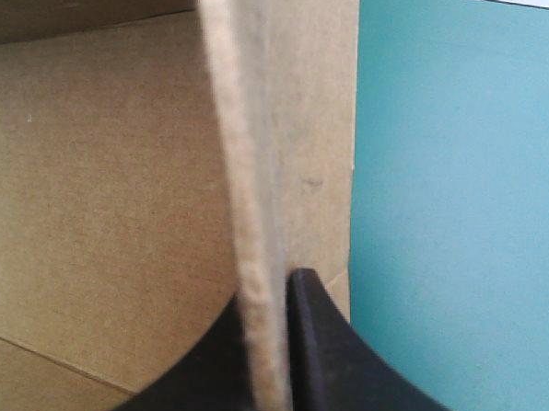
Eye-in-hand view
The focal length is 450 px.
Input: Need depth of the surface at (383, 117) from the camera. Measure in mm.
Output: Looks like 393 mm.
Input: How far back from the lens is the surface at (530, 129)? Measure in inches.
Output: The surface at (530, 129) sits about 14.1 in away.
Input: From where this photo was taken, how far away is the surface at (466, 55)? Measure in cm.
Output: Maybe 38.9 cm.
